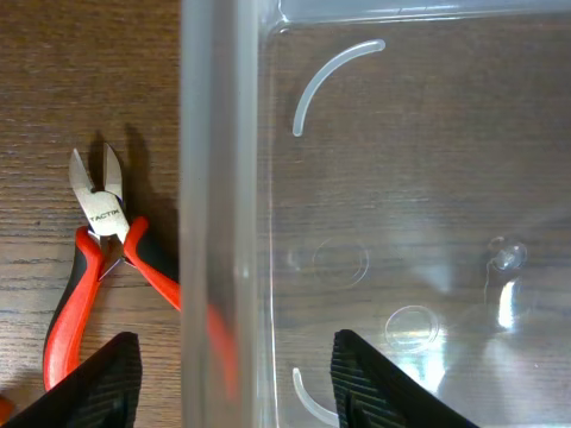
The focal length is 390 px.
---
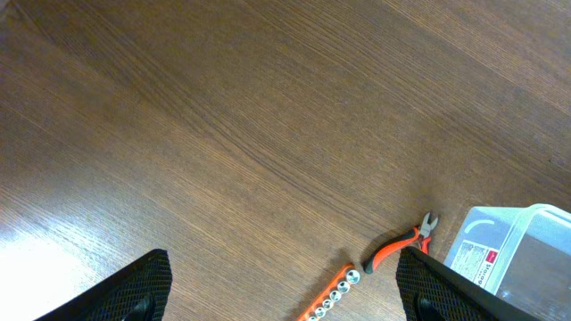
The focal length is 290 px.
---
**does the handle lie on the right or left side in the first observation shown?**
left

